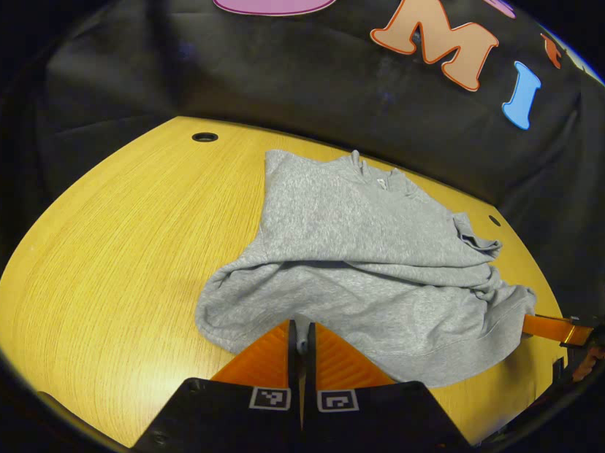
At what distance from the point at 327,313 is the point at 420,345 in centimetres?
9.9

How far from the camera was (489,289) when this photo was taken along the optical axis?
0.232 m

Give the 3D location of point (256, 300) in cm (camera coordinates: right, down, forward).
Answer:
(-3.7, 6.7, 17.6)

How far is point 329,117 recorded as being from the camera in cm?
46.1

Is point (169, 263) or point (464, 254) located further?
point (464, 254)

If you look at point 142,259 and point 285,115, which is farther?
point 285,115

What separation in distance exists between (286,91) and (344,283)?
0.444 metres

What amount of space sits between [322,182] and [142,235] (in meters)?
0.222

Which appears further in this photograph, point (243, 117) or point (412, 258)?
point (243, 117)

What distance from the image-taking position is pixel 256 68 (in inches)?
14.72

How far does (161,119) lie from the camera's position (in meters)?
0.444

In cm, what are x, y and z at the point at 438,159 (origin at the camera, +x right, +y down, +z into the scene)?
(34.9, -20.0, 51.0)

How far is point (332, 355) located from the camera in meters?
0.097

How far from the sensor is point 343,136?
0.496 meters

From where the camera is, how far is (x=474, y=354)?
0.157 metres

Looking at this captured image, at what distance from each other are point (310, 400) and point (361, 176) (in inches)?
15.75

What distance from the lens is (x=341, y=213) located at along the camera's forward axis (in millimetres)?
252

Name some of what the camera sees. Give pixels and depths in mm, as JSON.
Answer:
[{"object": "yellow table", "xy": [116, 270], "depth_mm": 160}]
